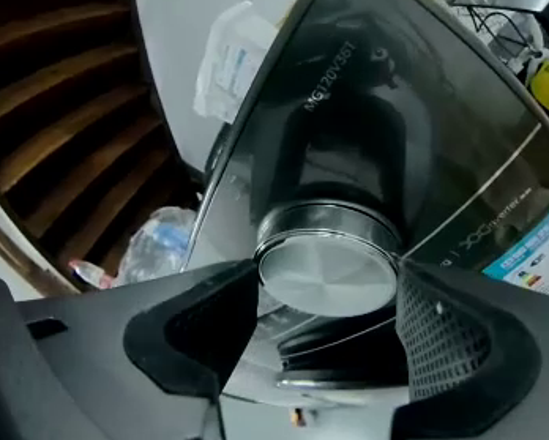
How far back from the lens is the round silver dial at (x=325, y=256), in centimeters?
8.9 centimeters.
How far back from the lens is point (x=166, y=202), in centimeters?
188.5 centimeters.
How far back from the lens is point (x=152, y=112), in centimeters?
162.3 centimeters.
